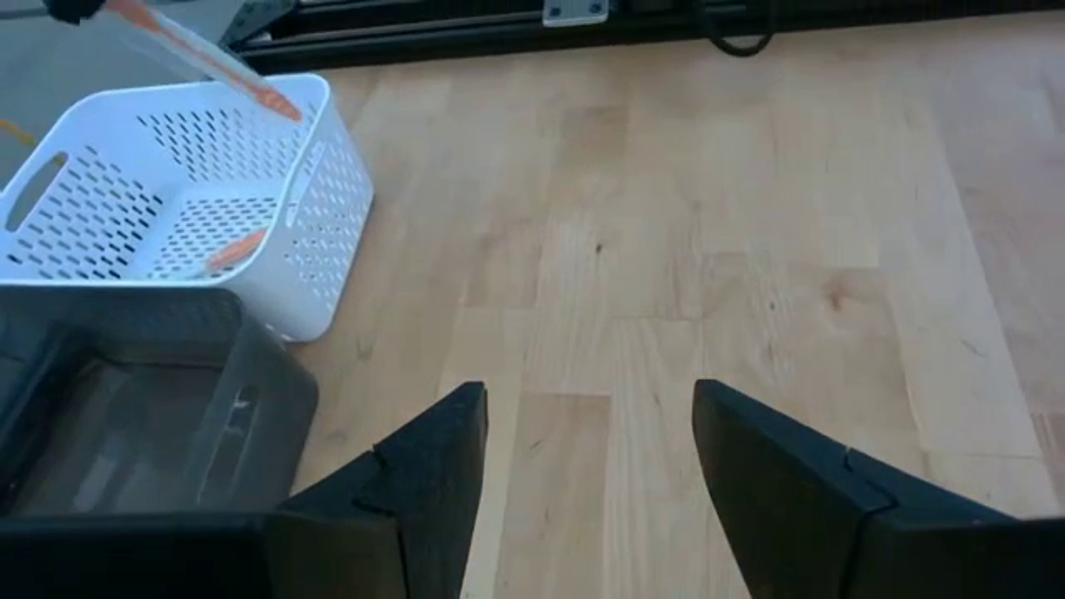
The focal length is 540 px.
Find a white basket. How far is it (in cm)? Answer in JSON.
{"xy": [190, 172], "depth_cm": 40.2}
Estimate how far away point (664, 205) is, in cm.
33.1
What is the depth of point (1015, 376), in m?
0.25
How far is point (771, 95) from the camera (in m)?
0.36
